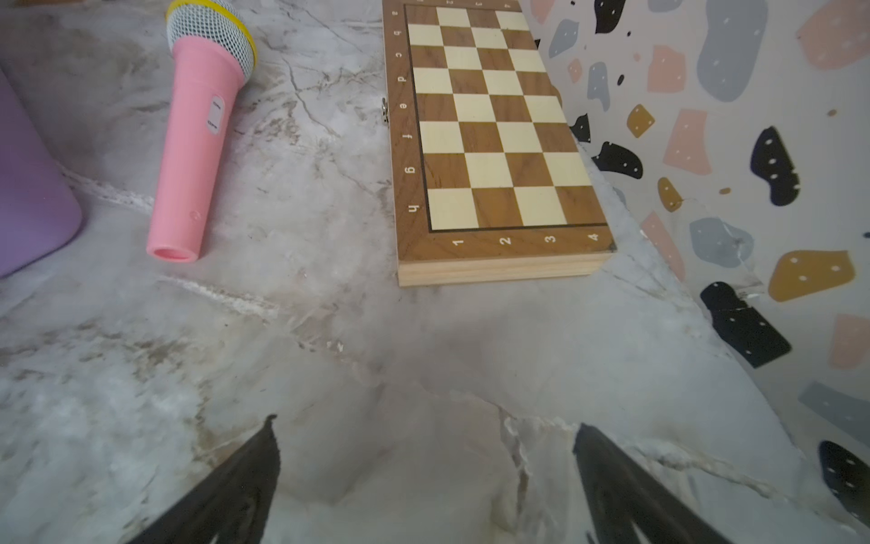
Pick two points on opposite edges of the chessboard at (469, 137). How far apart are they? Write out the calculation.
Actual size ≈ 12.1 cm
Endpoints: (391, 143), (570, 131)
Apparent size = √((570 - 391)² + (143 - 131)²) = 179 px
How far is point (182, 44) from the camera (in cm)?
19.0
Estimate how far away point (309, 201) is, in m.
0.198
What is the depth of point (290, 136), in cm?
22.0
